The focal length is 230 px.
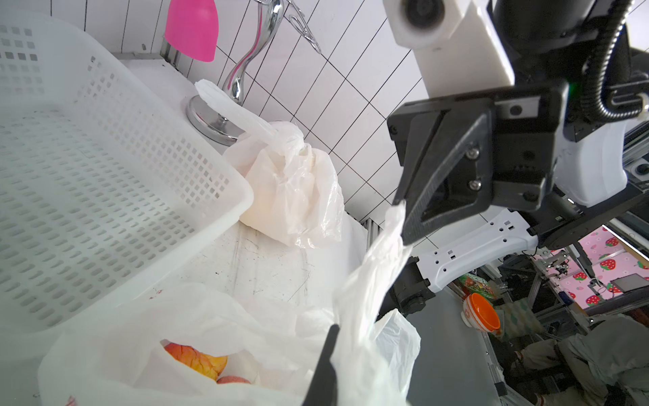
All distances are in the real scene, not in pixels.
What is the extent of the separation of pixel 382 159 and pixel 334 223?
0.321 m

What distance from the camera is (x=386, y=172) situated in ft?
2.216

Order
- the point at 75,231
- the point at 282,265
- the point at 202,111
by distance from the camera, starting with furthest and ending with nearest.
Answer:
the point at 202,111, the point at 282,265, the point at 75,231

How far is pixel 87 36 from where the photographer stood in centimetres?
31.6

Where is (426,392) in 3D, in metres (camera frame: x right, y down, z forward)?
(0.184, 0.360, 0.463)

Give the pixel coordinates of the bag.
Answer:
(365,316)

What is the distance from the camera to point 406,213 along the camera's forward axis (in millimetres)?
120

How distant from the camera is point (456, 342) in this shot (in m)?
0.630

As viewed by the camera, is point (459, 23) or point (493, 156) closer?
point (459, 23)

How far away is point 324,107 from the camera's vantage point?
2.034 feet

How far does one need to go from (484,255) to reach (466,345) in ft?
1.365

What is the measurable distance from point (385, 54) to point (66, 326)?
2.087 feet

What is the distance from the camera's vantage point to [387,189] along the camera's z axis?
0.700m

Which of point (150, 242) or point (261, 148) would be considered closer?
point (150, 242)

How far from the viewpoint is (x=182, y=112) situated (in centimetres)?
50.9

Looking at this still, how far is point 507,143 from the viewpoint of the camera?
0.140m

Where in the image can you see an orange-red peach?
(196, 356)

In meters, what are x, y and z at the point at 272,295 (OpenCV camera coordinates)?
(-0.106, 0.145, 0.383)

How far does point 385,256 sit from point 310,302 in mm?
359
